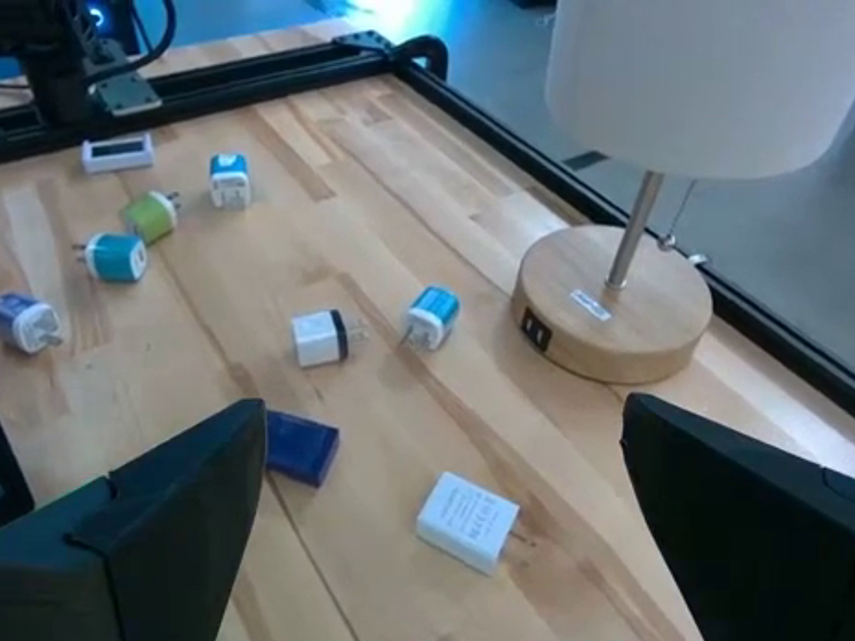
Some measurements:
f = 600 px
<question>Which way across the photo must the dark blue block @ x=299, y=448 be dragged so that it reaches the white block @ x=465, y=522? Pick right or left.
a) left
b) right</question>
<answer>b)</answer>
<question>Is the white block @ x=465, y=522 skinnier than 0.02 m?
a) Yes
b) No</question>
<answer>b)</answer>
